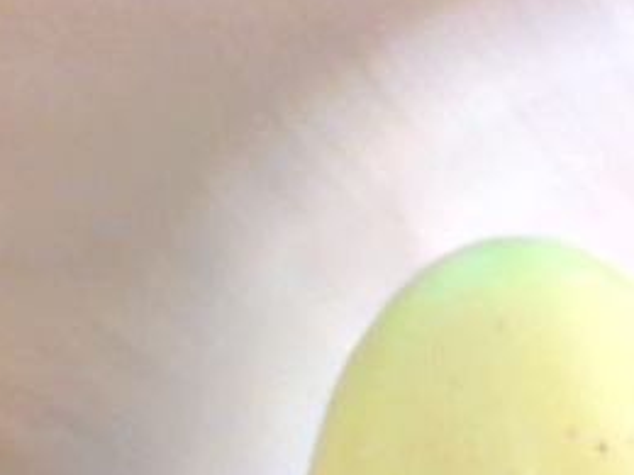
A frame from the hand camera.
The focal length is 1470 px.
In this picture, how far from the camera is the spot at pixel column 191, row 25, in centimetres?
37.6 centimetres.
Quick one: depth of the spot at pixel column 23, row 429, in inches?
13.5 inches.
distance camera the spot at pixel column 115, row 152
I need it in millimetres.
365 millimetres.
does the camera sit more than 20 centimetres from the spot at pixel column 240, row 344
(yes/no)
Yes.
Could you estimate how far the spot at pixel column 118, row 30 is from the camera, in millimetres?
374 millimetres.
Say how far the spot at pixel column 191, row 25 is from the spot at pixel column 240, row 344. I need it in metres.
0.083 metres.
